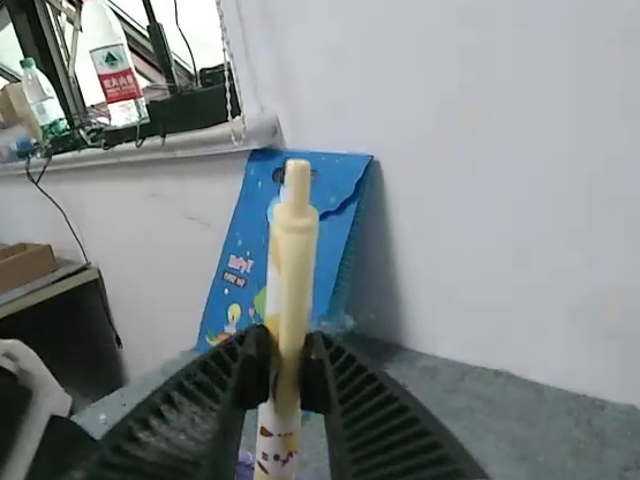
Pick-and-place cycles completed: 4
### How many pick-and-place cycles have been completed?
4 cycles

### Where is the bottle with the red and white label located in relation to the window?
The bottle with the red and white label is on the sill next to the window.

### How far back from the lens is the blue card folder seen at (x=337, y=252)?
The blue card folder seen at (x=337, y=252) sits 51.0 cm from the camera.

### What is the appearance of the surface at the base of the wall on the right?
A grey, rough-looking surface

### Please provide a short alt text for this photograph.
A robotic gripper holds a cream-coloured pen in front of a blue item leaning against a white wall.

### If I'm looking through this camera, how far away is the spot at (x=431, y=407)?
Relative to the camera, the spot at (x=431, y=407) sits at a depth of 47.0 cm.

